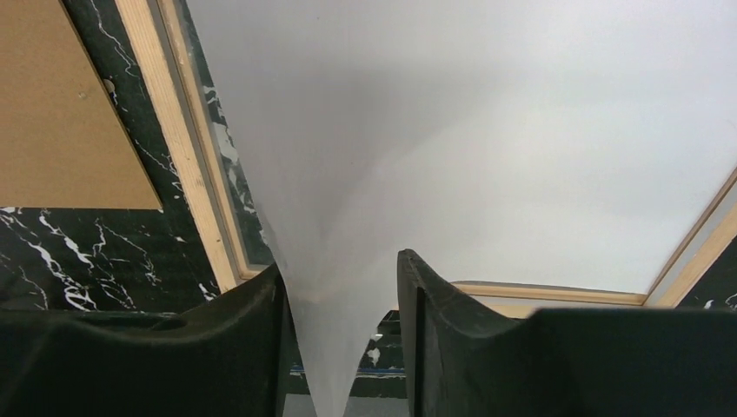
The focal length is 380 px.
How big is the sideways gap from the hand to the brown backing board at [69, 164], and which way? Answer: From here, 0.190 meters left.
Along the direction of approach, how far does the brown backing board at [69, 164] lie ahead of the tips? Answer: 0.104 meters.
